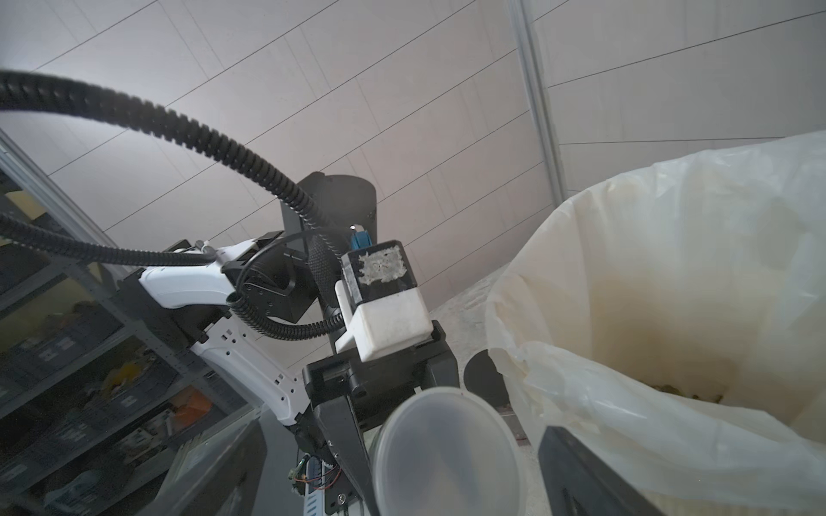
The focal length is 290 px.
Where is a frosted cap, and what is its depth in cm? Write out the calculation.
Pixel: (446, 450)
Opposite edges: (373, 451), (519, 451)
Span in pixels = 519 - 373 = 146 px
Actual span ≈ 5.1 cm
Distance = focal length * actual span / span in pixels = 290 * 5.1 / 146 = 10.1 cm
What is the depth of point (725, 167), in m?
0.24
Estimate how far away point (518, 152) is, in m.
0.76
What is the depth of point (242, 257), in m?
0.28
